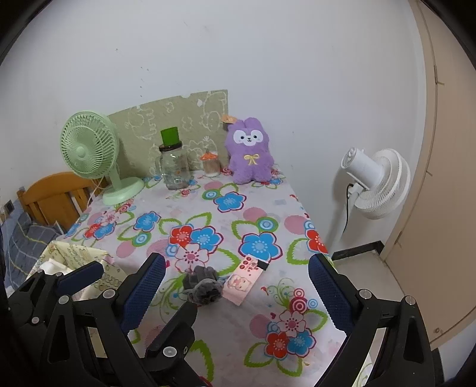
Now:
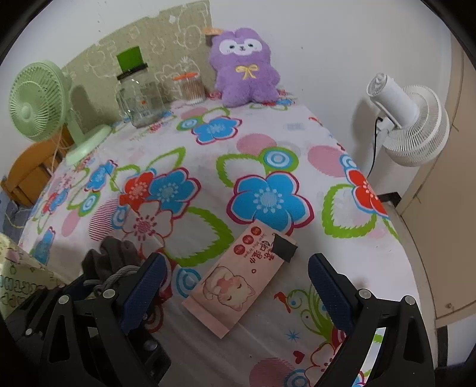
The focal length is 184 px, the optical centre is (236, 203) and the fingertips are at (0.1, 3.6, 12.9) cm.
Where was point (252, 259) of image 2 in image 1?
[248, 270]
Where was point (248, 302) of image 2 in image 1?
[248, 288]
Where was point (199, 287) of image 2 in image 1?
[225, 284]
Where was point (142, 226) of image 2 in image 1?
[190, 256]
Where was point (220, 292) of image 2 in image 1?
[235, 285]
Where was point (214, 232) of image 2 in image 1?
[232, 261]
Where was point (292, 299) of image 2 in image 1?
[269, 289]
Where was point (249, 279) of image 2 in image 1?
[248, 278]
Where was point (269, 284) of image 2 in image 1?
[257, 281]
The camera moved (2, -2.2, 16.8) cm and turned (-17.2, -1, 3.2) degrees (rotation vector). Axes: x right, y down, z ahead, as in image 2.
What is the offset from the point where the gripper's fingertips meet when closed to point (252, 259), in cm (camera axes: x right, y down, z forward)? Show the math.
Match in image 1: (248, 270)
Lens distortion: too large to triangulate
Depth by eye ≈ 12.9 cm
Right of the camera = (x - centre x) * depth / focal length = (252 - 236) * 12.9 / 184 = 1.1 cm
Down from the camera = (y - centre y) * depth / focal length = (259 - 203) * 12.9 / 184 = 3.9 cm
From the fingertips = (right, down, depth) - fingertips = (1.1, 3.9, 12.9) - (0.1, 3.6, 12.9) = (1.0, 0.3, 0.0) cm
Between the fingers? yes
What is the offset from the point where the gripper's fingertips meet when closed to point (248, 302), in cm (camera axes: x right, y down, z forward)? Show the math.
Match in image 1: (248, 288)
Lens distortion: large, but it has little effect on this depth
Corrected for the turn = (248, 288) rotated by (17.2, 1, -3.2) degrees = (253, 227)
Shift in y = 227 - 302 = -75 px
Pixels from centre = 227 - 203 = 24 px
Depth = (focal length * move down - pixels from centre * move ahead) / shift = (184 * (-2.2) - 24 * 16.8) / (-75) = (-404.8 - 403.2) / (-75) = -808 / (-75) = 10.8 cm
Right of the camera ≈ 0.8 cm
Down from the camera ≈ 6.5 cm
From the fingertips = (right, down, depth) - fingertips = (0.8, 6.5, 10.8) - (0.1, 3.6, 12.9) = (0.7, 2.9, -2.1) cm
Between the fingers? no
